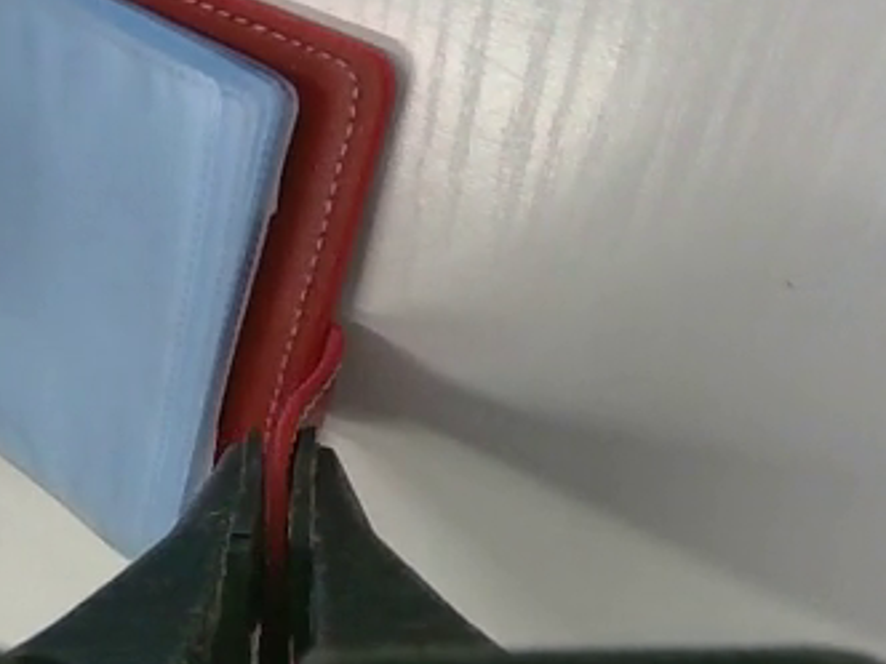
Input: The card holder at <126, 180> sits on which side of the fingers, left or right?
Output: Easy: left.
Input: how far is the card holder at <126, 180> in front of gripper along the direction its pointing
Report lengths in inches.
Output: Around 1.5 in to go.
